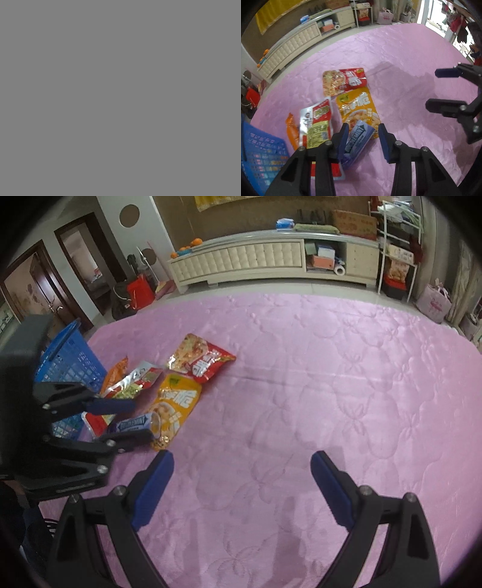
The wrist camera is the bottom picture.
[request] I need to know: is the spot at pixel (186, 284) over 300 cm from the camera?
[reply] nope
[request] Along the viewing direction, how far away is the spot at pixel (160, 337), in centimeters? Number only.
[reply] 29.5
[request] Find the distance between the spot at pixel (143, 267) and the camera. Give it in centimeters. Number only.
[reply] 130.6
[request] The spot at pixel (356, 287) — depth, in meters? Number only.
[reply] 0.956
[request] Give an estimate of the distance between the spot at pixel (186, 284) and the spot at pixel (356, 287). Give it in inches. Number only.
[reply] 54.7
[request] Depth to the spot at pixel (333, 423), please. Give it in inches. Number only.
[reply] 6.1
